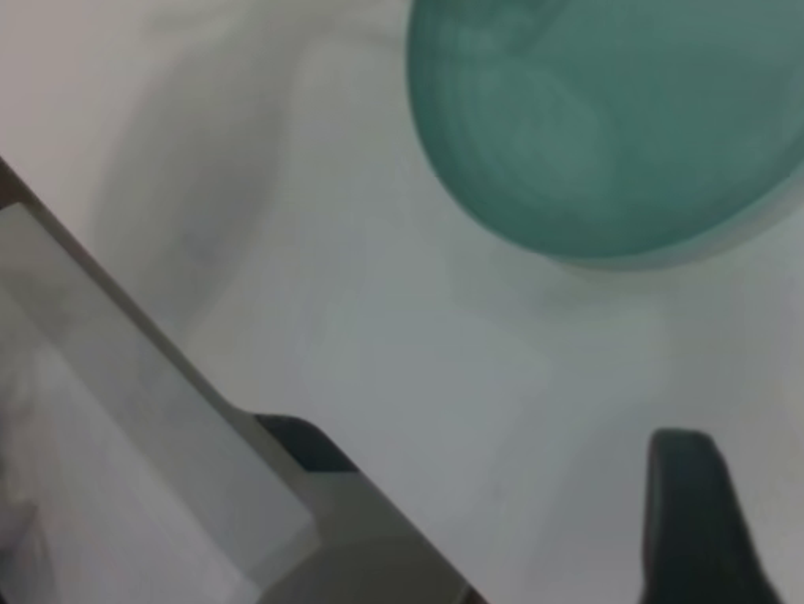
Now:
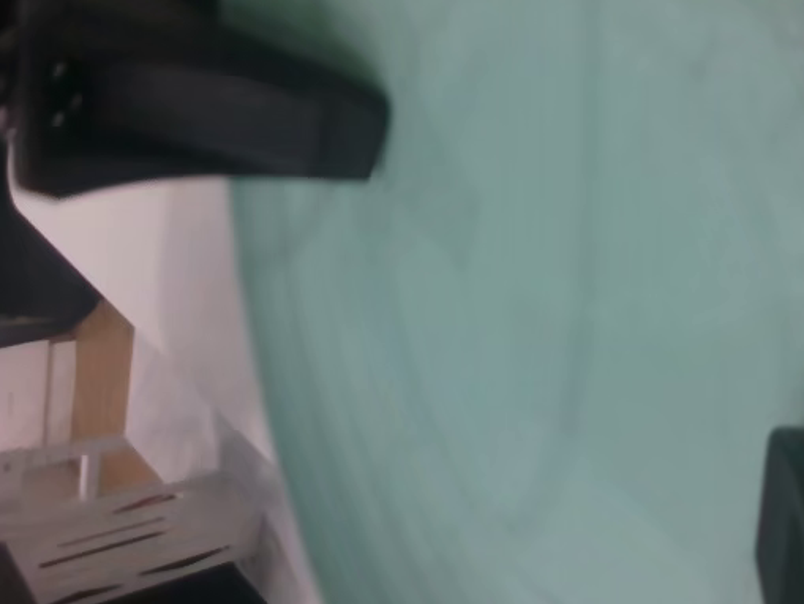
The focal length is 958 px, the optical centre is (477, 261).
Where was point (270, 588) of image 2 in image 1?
[18, 589]
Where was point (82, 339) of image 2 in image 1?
out of view
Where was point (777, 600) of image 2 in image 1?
on the gripper
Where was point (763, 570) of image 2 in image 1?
on the gripper
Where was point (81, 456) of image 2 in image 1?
out of view
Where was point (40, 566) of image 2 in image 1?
out of view
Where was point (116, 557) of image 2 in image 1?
out of view
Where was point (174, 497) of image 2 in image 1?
out of view
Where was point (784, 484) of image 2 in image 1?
on the gripper
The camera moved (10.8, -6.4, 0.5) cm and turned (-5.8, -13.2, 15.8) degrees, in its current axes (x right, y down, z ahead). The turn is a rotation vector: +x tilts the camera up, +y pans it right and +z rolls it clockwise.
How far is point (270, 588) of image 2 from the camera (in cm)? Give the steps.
Match in image 1: (18, 589)
Lens distortion: small
Corrected for the turn = (18, 589) rotated by (5.8, 13.2, -15.8) degrees = (355, 539)
Parallax in x = 355 - 270 = 85 px
Pixels from centre = 355 - 477 = -122 px
Depth = (focal length * move right - pixels from centre * move ahead) / parallax = (958 * 10.8 - (-122) * 0.5) / 85 = (10346.4 - (-61)) / 85 = 10407.4 / 85 = 122.4 cm
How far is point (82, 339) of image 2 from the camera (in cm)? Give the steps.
Match in image 1: out of view, so can't triangulate
Depth: about 211.2 cm
